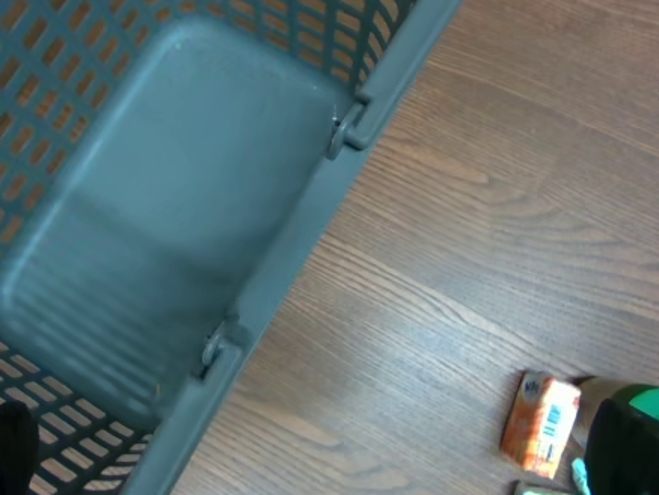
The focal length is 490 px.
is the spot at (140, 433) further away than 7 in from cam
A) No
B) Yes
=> B
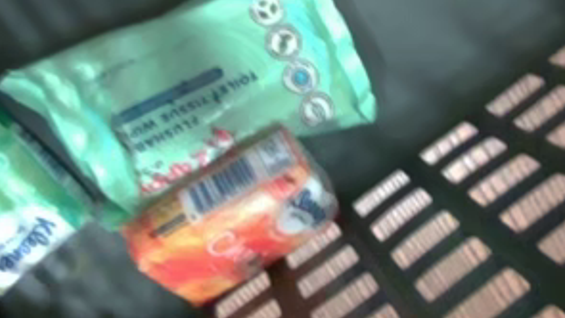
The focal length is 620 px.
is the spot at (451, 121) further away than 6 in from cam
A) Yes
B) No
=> A
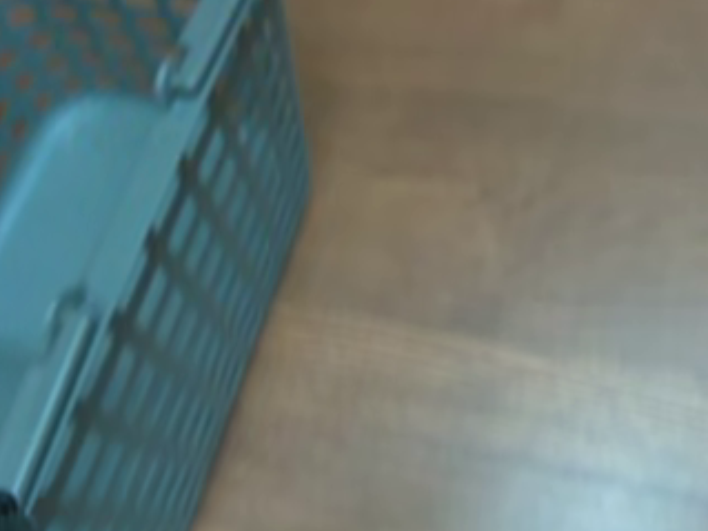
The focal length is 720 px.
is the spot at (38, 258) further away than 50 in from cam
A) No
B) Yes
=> A
